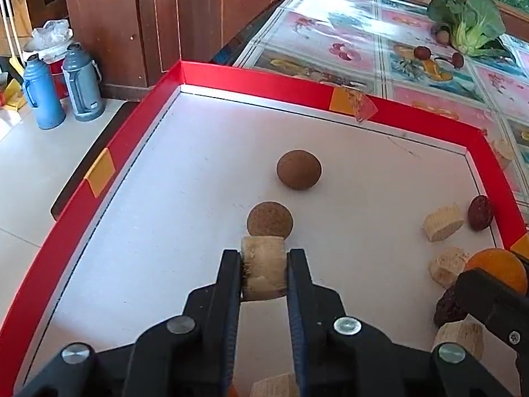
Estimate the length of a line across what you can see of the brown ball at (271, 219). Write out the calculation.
True size: about 2.3 cm
Edges: (247, 217), (293, 221)
Size in pixels = sqrt((293 - 247)^2 + (221 - 217)^2) = 46 px
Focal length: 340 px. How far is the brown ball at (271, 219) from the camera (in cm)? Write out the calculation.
Distance = focal length * true size / size in pixels = 340 * 2.3 / 46 = 17.0 cm
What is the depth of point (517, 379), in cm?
12.3
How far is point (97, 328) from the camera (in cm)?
13.4
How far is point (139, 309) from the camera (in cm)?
14.4
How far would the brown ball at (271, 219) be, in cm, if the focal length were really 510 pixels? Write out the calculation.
Distance = focal length * true size / size in pixels = 510 * 2.3 / 46 = 25.5 cm
